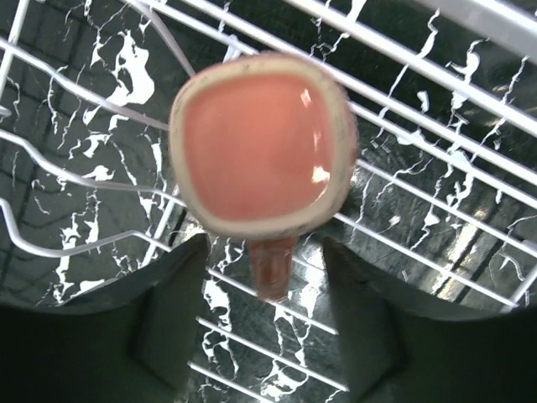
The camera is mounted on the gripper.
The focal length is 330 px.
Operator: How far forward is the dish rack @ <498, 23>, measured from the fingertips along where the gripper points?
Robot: 0.100 meters forward.
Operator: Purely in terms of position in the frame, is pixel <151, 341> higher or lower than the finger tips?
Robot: In the frame, pixel <151, 341> appears lower than the finger tips.
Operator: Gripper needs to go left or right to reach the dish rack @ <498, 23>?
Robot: Pretty sure it's right.
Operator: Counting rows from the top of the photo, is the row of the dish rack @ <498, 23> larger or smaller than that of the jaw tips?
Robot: The row number is smaller for the dish rack @ <498, 23>.
